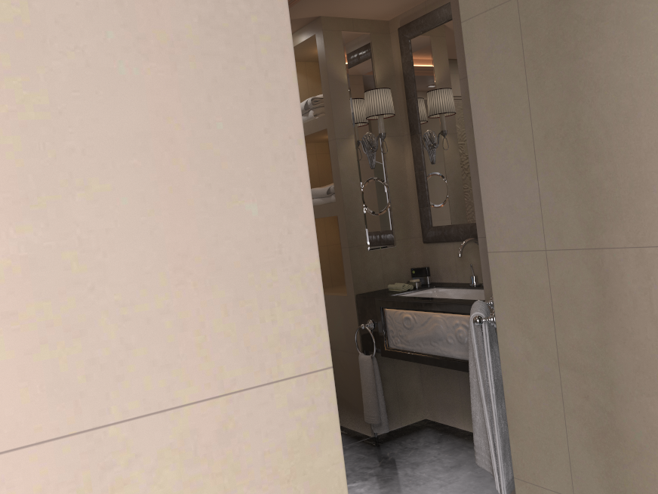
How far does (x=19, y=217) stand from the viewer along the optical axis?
0.50m

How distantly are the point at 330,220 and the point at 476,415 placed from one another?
8.24 ft

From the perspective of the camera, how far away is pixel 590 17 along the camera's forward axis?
4.86 ft

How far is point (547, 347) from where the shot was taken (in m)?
1.71

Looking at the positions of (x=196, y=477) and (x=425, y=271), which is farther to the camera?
(x=425, y=271)

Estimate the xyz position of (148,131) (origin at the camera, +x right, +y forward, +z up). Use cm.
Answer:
(-15, 55, 10)

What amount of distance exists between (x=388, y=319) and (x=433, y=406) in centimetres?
81

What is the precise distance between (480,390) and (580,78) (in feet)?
3.50

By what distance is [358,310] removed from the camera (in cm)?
394

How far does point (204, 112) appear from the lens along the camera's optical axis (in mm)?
581

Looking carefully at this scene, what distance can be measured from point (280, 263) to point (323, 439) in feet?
0.56

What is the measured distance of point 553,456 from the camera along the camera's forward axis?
5.70ft

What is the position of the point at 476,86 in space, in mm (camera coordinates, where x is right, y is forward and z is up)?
(400, 1802, 434)

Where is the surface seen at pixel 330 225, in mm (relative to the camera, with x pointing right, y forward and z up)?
(13, 4686, 151)

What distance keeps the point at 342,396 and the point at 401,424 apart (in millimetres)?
403

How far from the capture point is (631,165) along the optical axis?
1.44 m

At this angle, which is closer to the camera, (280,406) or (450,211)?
(280,406)

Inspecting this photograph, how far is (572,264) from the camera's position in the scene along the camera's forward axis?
161cm

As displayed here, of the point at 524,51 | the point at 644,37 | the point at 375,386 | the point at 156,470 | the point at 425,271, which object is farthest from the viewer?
the point at 425,271

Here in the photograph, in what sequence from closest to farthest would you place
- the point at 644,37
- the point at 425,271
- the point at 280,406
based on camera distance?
the point at 280,406 → the point at 644,37 → the point at 425,271

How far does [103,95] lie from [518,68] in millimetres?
1354

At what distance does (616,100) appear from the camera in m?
1.45

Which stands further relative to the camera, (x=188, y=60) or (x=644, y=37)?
(x=644, y=37)
